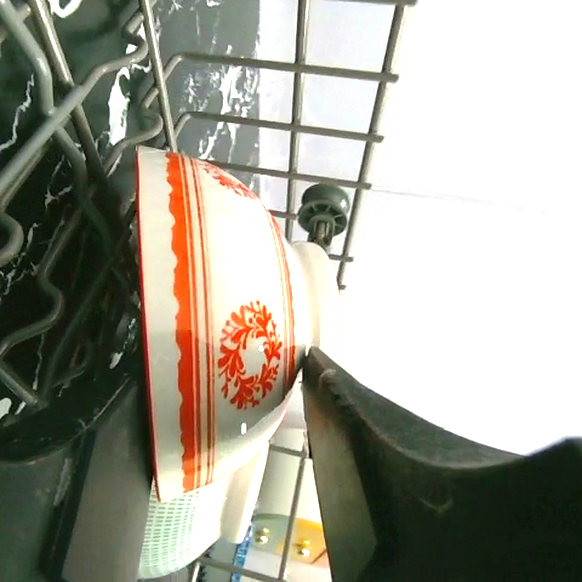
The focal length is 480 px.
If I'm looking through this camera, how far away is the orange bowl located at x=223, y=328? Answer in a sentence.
The camera is separated from the orange bowl located at x=223, y=328 by 11.2 centimetres.
